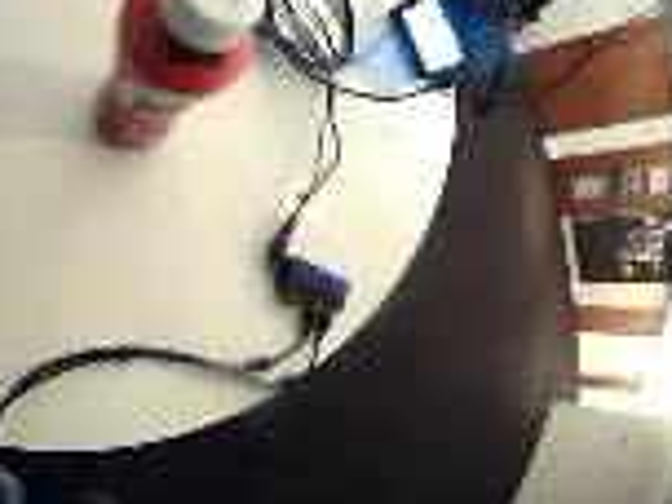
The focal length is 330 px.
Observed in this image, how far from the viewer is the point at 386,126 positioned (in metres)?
0.453

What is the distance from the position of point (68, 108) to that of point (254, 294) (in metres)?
0.242

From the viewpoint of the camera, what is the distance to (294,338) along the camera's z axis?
1.235 ft

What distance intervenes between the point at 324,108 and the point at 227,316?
25.9 centimetres

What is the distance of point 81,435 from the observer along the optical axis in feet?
0.750

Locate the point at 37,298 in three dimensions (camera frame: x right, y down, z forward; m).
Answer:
(-0.223, 0.049, 0.196)

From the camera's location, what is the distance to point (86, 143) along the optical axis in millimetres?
207

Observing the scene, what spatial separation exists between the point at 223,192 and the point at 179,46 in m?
0.191

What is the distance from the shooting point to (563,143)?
2.752 metres

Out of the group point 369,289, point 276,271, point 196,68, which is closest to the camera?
point 196,68

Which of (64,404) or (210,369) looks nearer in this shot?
(64,404)

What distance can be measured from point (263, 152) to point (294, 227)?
0.275 feet

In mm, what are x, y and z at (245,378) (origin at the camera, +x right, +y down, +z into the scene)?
(-87, 131, 329)

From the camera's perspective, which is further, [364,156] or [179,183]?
[364,156]

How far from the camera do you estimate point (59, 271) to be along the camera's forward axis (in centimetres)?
20.7

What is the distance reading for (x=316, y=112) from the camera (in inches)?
14.39

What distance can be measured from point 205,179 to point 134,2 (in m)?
0.190

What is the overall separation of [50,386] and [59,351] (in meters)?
0.036

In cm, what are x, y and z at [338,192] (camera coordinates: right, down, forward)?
(0.4, -7.1, 39.9)

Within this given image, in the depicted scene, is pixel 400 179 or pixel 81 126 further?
pixel 400 179

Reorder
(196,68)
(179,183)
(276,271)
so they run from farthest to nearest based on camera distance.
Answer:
(276,271), (179,183), (196,68)

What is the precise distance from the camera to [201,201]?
285 mm

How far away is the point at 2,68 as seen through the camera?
5.73 inches
